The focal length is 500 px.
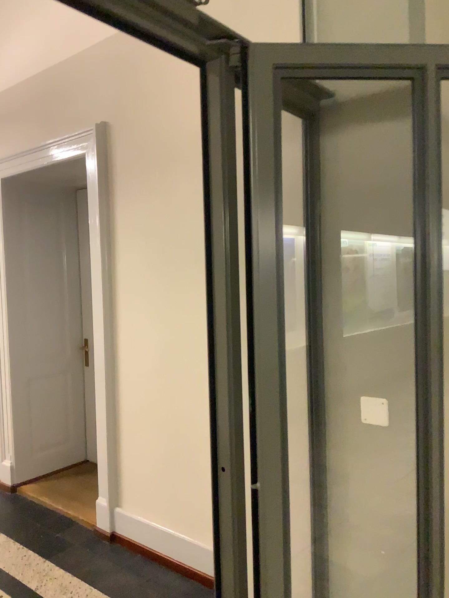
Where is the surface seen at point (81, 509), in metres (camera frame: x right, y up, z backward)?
(-0.96, -1.47, -3.36)

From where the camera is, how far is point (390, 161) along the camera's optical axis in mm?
1465

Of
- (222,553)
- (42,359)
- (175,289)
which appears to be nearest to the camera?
(222,553)

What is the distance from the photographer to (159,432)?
2809mm

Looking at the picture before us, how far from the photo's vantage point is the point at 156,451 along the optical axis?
2.82 metres

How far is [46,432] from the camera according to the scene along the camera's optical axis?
4012 millimetres

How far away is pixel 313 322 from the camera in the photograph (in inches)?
45.7

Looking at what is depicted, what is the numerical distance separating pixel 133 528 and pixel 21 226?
2.31 meters

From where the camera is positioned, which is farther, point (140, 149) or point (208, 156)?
point (140, 149)

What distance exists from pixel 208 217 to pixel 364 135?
23.1 inches

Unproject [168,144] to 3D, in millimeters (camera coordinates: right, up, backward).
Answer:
(-296, 794, -2666)

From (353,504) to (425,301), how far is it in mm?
781

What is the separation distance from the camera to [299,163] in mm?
1138

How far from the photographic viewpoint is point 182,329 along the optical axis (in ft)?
8.74

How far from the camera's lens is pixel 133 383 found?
2.92 m

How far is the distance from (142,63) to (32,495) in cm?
303

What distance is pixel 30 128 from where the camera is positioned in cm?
351

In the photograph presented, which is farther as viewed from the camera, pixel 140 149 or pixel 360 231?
pixel 140 149

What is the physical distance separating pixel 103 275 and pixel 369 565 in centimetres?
214

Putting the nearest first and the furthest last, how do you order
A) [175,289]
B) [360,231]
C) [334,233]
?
[334,233] < [360,231] < [175,289]

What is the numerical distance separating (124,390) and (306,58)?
7.60 ft

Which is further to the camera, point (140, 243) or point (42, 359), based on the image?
point (42, 359)

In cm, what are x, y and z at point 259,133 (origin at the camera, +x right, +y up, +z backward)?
(8, 36, -111)
